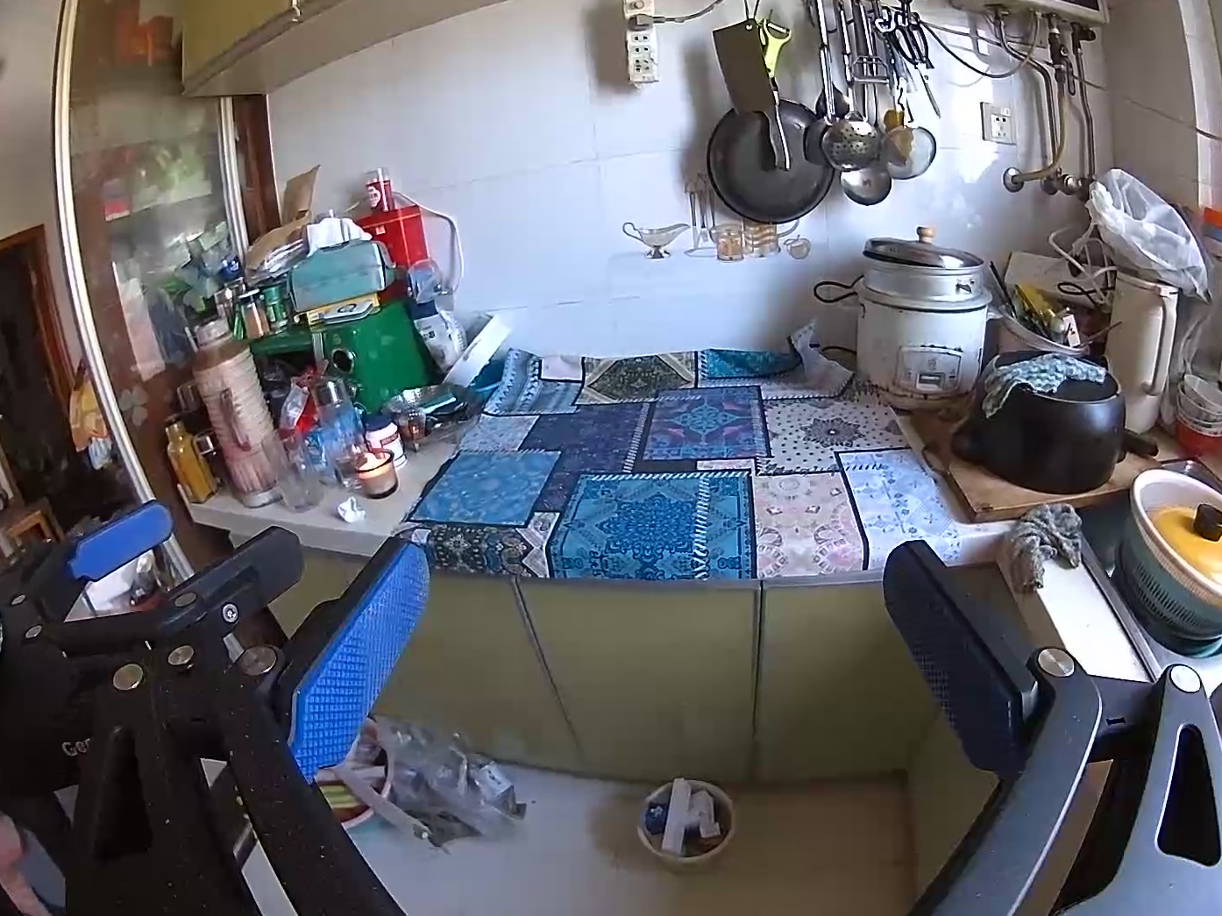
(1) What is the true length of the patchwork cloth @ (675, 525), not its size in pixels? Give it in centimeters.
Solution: It measures roughly 25.1 cm.
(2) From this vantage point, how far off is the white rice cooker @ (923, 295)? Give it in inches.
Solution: I'd say 30.1 in.
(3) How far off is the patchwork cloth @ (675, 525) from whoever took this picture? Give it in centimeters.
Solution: The depth is 67.0 cm.
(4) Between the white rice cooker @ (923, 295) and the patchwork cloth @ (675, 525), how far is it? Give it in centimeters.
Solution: About 51.9 cm.
